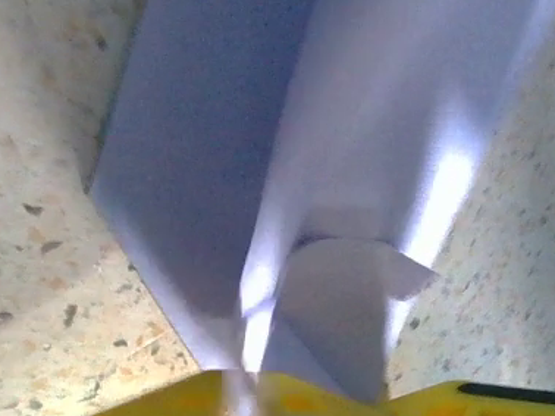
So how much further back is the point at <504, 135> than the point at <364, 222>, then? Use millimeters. Approximately 37 mm
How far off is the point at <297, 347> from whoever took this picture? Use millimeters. Approximately 139 mm
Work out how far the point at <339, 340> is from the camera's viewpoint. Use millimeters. Approximately 147 mm
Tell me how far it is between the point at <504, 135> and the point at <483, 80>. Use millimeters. Approximately 22 mm
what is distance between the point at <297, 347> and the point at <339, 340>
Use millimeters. Approximately 14 mm
